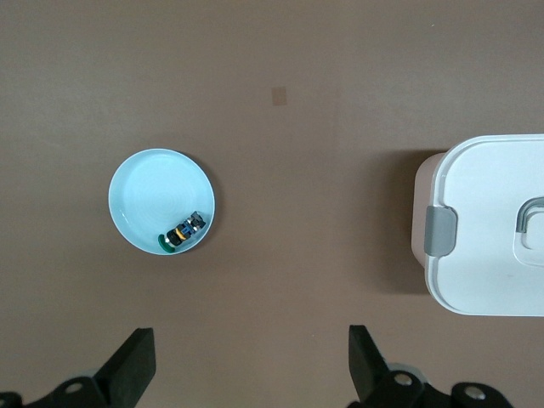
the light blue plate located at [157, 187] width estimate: 186mm.
